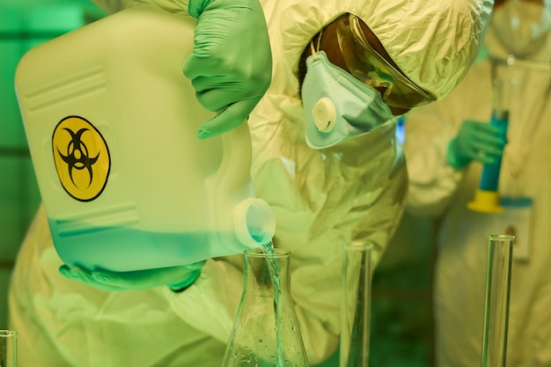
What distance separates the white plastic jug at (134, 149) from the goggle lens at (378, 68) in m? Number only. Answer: 0.3
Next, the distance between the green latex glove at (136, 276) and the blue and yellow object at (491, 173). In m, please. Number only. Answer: 1.0
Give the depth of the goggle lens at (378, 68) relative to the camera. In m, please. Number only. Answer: 1.5
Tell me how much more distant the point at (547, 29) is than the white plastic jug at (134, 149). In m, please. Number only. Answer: 0.9
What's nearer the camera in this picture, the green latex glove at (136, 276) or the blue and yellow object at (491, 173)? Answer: green latex glove
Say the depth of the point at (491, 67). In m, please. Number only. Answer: 2.4
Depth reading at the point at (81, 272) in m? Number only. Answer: 1.4
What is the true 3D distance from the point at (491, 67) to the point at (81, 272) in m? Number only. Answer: 1.2
